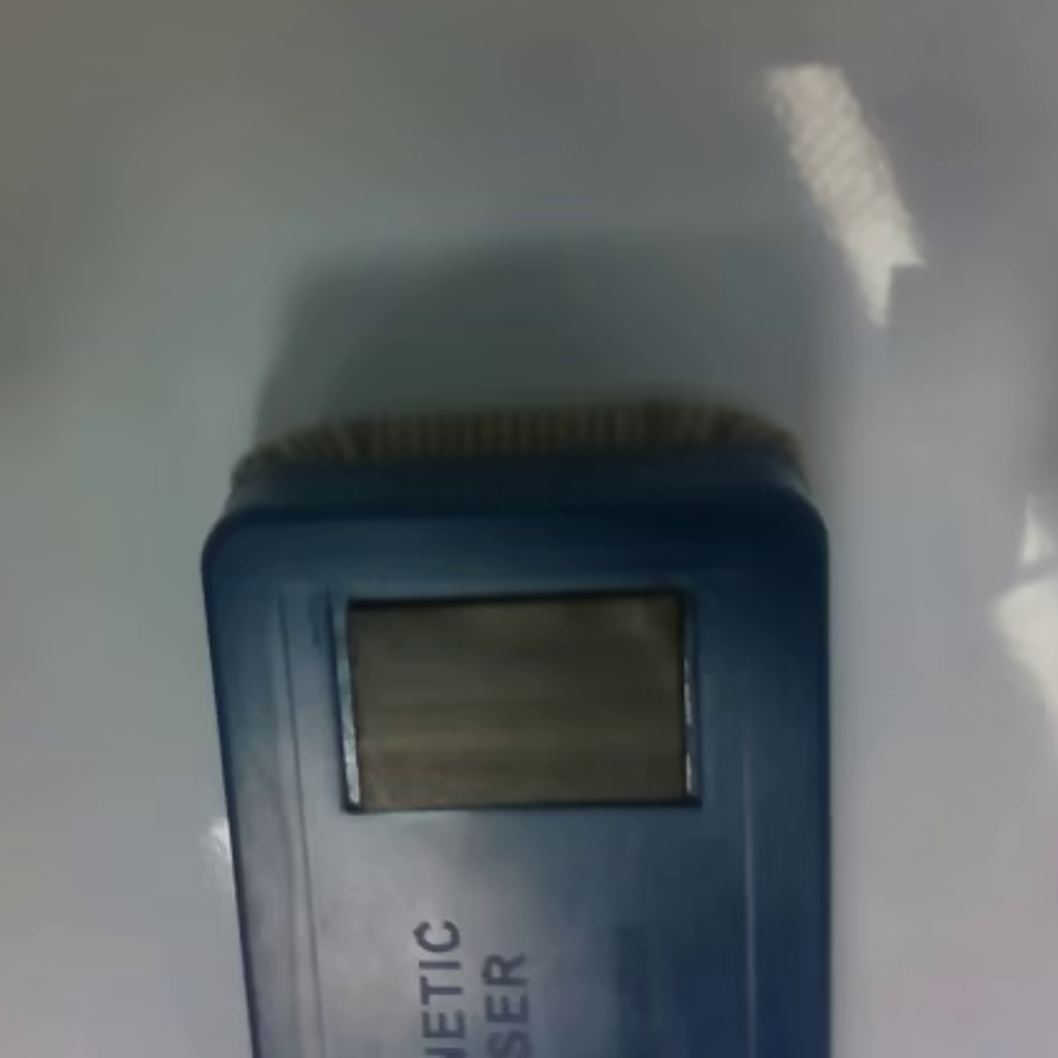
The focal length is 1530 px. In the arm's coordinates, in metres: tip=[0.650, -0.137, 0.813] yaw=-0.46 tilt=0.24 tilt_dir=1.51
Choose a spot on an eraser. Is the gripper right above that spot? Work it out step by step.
Eraser: pixel (523, 731)
Going straight down, the gripper lands at: (445, 739)
Offset right in the image ~ 0.007 m
Offset up in the image ~ 0.001 m
Image right, in the arm's axes = (cos(yaw), sin(yaw)) = (cos(-0.46), sin(-0.46)) = (0.896, -0.444)
Image up, in the arm's axes = (-sin(yaw), cos(yaw)) = (0.444, 0.896)
Move = offset right * image right + offset up * image up = 0.007 * (0.896, -0.444) + 0.001 * (0.444, 0.896) = (0.007, -0.002) m
New position = tip + move = (0.650, -0.137) + (0.007, -0.002) = (0.657, -0.139) m
Length of the move = sqrt(0.007**2 + (-0.002)**2) = 0.007 m
Lined up (within 0.02 m)? 0.007 < 0.02, so yes
